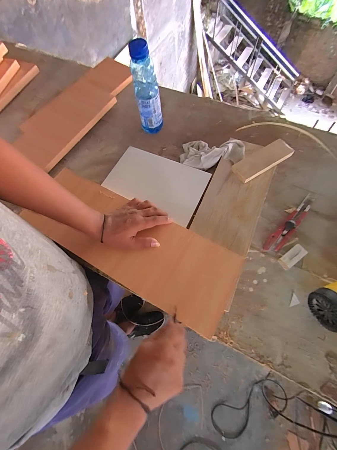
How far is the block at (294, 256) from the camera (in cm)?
43.7
